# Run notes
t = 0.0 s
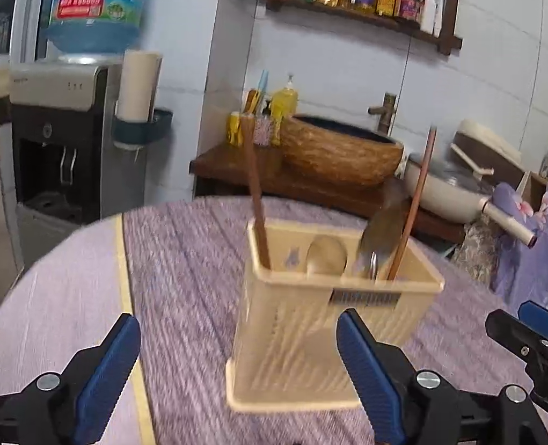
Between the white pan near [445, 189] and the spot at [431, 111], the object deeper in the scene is the spot at [431, 111].
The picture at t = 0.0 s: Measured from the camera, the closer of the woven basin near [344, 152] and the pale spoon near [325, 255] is the pale spoon.
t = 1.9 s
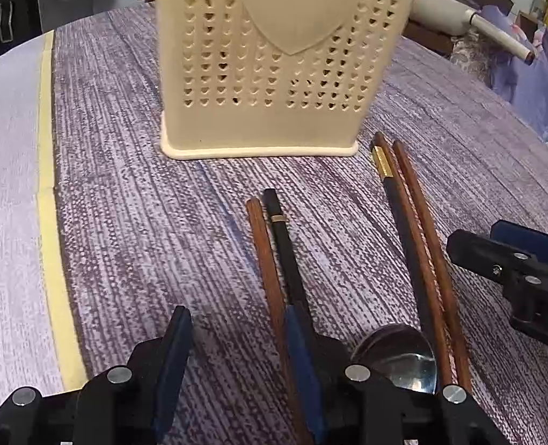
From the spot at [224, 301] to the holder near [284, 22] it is 13.2 centimeters.
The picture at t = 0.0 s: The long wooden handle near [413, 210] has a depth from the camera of 26.7 centimeters.
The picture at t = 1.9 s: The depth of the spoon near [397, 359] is 10.9 centimeters.
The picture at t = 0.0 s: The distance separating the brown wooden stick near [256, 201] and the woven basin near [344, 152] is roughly 63.8 centimeters.
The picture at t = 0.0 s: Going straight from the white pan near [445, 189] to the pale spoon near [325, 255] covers 66.8 centimeters.
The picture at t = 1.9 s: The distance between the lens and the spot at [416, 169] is 22.7 centimeters.
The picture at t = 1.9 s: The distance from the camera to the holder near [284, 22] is 13.6 centimeters.
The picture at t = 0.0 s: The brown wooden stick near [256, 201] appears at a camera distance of 23.2 centimeters.
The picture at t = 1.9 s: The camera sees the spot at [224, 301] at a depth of 13.6 centimeters.
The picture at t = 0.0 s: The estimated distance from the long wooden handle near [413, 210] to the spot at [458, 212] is 64.8 centimeters.
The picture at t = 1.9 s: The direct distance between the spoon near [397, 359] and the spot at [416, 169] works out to 16.0 centimeters.
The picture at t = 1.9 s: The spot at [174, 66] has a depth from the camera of 14.5 centimeters.
